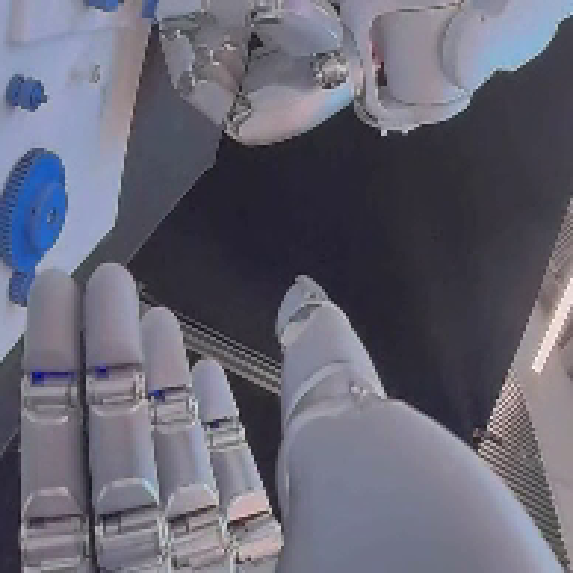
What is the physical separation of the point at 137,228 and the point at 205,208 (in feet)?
1.87

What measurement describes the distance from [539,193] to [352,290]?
2.335ft

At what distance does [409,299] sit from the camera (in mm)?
1213

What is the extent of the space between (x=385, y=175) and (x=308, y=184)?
0.22 meters

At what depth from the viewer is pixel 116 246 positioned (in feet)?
1.49

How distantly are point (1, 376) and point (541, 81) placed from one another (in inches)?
58.47

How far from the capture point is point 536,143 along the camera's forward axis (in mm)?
1174

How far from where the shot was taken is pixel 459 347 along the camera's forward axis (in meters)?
1.27

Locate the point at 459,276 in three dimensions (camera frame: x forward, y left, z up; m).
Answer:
(1.223, -0.549, 0.047)

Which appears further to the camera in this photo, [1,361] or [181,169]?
[181,169]

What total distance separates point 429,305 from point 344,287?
11.48 inches

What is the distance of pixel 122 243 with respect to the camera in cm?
47.1

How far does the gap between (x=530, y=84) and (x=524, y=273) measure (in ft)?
1.70

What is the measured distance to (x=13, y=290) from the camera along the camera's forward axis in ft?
0.79

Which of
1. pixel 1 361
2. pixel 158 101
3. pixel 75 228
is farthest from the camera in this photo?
pixel 158 101

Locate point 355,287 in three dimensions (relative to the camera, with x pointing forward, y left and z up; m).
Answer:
(1.179, -0.203, -0.001)

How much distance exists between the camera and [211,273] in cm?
110.4

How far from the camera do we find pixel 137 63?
33.5 centimetres

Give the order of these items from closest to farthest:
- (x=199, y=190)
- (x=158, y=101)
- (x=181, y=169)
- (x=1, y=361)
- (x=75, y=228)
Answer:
1. (x=1, y=361)
2. (x=75, y=228)
3. (x=158, y=101)
4. (x=181, y=169)
5. (x=199, y=190)

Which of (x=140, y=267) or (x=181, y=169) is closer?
(x=181, y=169)

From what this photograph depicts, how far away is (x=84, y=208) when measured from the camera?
0.34 metres

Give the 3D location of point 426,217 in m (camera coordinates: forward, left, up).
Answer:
(1.167, -0.411, 0.181)
